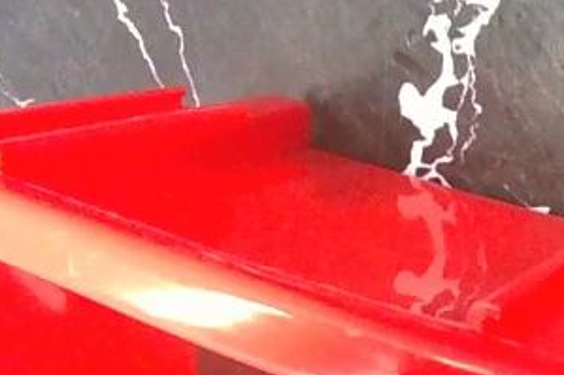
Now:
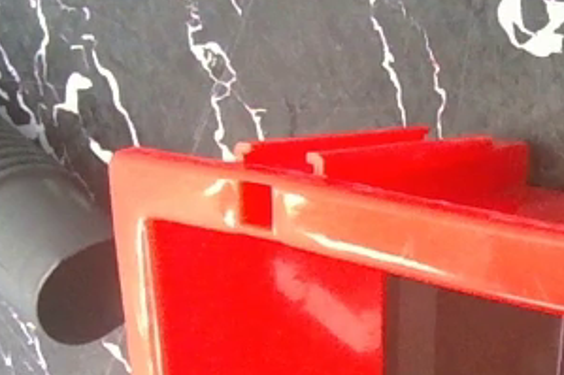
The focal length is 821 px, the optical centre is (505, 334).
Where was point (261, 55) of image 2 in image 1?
[13, 43]
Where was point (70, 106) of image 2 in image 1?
out of view
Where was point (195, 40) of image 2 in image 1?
out of view
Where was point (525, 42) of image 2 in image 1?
out of view
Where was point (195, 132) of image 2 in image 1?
out of view
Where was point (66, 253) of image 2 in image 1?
out of view
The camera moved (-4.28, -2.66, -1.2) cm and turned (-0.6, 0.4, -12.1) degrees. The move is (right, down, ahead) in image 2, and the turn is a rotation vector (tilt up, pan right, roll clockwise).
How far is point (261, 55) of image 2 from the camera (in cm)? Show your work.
Same point in image 1: (13, 43)
Lens distortion: too large to triangulate
Depth by eye ≈ 21.4 cm
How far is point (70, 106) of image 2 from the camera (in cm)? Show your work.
Same point in image 1: out of view, so can't triangulate
Depth by eye ≈ 26.0 cm
